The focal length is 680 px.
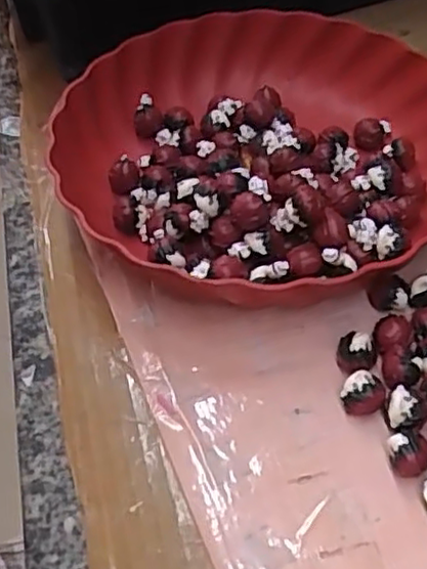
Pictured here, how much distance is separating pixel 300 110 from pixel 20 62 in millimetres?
232

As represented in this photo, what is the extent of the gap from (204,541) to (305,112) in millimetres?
310

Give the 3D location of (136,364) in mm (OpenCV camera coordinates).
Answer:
(-38, 40, 351)

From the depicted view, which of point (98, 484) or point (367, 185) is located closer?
point (98, 484)

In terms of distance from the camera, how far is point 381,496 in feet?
0.979

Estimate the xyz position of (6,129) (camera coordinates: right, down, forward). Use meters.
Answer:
(-0.149, -0.112, 0.498)

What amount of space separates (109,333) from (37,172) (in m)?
0.141

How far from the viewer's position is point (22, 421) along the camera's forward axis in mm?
342

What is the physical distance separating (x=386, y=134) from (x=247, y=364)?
0.653ft

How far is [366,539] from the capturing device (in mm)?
288

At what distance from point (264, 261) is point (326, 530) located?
13.0 cm

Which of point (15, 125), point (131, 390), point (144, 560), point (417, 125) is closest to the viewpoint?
point (144, 560)

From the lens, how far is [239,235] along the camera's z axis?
36.0 cm

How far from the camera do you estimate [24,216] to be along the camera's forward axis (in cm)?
43.3

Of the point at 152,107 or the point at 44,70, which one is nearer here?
the point at 152,107

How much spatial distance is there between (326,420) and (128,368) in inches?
3.99

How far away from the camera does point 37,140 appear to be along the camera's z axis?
0.477 m

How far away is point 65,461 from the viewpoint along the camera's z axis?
328 mm

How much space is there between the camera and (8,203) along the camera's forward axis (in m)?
0.448

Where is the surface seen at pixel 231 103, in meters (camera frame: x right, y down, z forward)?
(0.012, -0.120, 0.446)

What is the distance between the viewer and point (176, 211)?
36.6cm

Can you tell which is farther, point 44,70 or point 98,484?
point 44,70

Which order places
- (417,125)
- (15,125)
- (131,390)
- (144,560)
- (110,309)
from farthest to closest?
1. (15,125)
2. (417,125)
3. (110,309)
4. (131,390)
5. (144,560)
